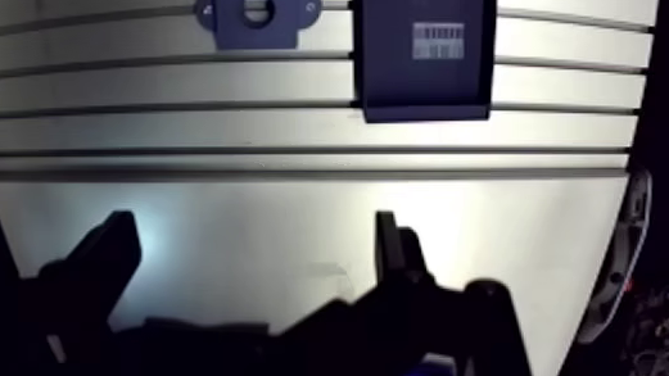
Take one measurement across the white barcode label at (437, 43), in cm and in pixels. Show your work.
Actual size ≈ 3.4 cm
Edge pixels: (437, 23), (437, 58)
Size in the image = 58 − 23 = 35 px
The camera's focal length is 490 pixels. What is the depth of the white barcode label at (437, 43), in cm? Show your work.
Distance = focal length × actual size / size in the image = 490 × 3.4 / 35 = 47.6 cm
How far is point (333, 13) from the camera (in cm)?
45.2
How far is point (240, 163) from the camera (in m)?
0.519
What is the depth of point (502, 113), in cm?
50.2
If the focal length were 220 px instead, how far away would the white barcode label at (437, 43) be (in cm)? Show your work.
Distance = focal length × actual size / size in the image = 220 × 3.4 / 35 = 21.4 cm
